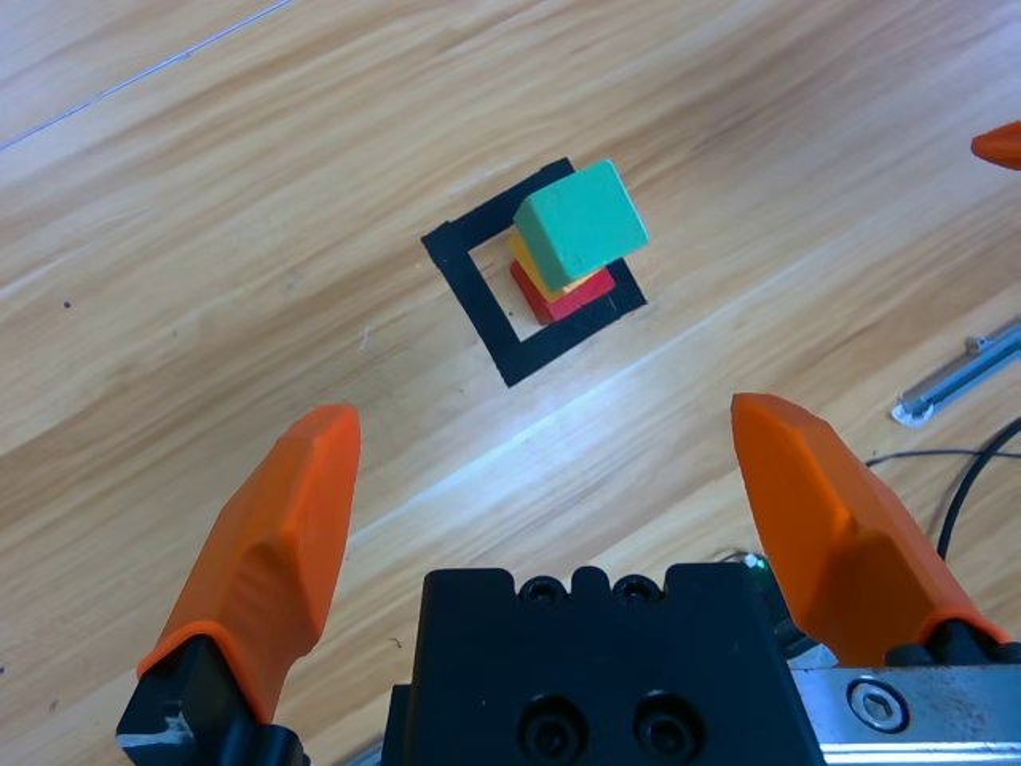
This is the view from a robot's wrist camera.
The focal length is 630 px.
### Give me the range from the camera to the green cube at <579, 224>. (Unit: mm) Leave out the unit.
262

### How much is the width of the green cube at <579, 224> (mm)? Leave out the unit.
47

